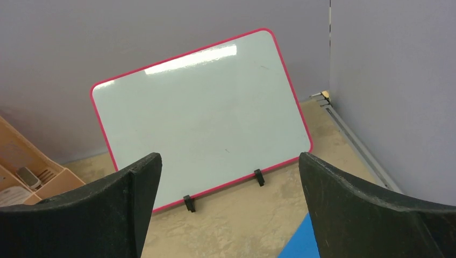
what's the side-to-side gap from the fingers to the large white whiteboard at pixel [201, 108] Left 63 millimetres.
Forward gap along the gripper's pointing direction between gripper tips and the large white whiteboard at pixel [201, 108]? 269 millimetres.
